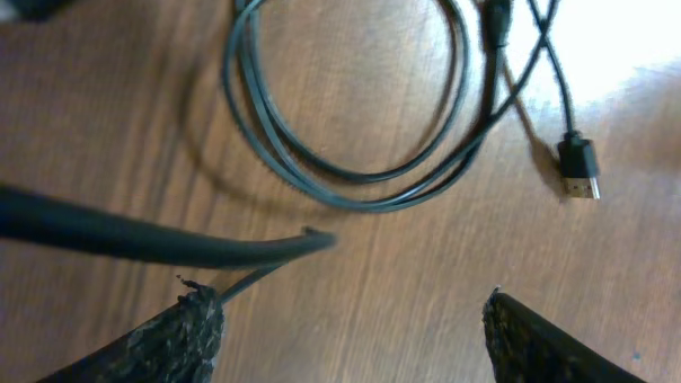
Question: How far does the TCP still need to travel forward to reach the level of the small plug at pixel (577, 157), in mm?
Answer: 82 millimetres.

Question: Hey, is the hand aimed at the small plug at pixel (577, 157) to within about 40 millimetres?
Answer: No.

